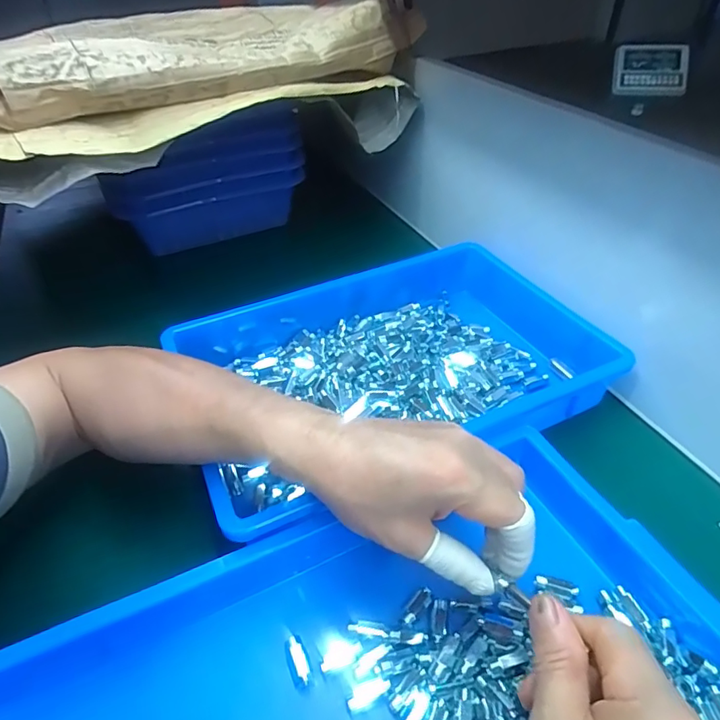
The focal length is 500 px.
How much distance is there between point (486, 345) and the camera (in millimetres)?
519

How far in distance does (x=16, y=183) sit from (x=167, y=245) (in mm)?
266

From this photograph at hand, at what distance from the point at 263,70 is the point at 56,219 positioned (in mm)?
531

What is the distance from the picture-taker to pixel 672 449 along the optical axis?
1.425ft

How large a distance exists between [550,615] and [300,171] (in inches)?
25.00

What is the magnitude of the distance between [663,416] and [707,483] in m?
0.06

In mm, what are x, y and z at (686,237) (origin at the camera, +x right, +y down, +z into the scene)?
(249, -93, 383)

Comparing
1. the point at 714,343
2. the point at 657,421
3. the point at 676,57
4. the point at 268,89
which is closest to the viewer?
the point at 714,343

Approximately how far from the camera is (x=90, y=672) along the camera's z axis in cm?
31.5

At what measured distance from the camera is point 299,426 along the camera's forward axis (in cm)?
29.6

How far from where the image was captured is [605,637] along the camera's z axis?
0.23 metres

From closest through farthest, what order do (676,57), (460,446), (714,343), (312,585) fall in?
(460,446), (312,585), (714,343), (676,57)

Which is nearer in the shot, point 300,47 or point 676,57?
point 300,47

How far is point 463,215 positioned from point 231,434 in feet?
1.52

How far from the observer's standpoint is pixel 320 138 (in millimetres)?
785

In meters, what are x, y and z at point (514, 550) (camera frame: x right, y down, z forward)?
(0.082, 0.101, 0.267)

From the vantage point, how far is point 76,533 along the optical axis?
15.07 inches

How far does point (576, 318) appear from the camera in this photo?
486mm

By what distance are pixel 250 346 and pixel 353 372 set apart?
0.14 metres

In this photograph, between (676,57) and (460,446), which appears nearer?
(460,446)

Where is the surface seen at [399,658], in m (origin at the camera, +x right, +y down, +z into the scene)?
(0.024, 0.183, 0.308)

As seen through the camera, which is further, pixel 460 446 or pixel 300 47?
pixel 300 47

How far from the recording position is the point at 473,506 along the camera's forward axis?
0.26 metres
